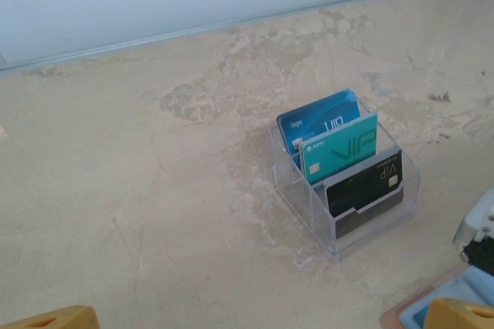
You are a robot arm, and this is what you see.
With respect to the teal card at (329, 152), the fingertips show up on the left side of the frame.
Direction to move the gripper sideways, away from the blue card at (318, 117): left.
